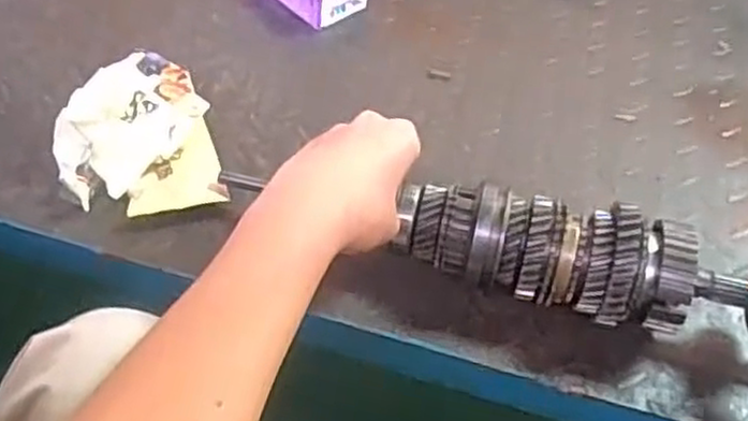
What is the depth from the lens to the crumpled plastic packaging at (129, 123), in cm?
57.3
